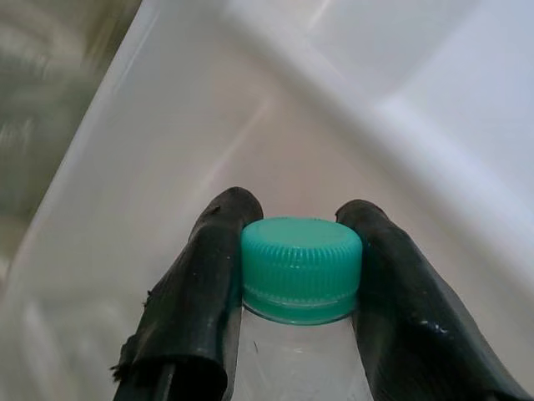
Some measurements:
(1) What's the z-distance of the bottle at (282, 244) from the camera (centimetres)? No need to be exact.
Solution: 7
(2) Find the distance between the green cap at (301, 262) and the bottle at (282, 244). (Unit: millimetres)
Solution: 6
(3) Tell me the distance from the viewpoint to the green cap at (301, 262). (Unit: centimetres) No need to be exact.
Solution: 7
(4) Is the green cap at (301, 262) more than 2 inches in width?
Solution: No.
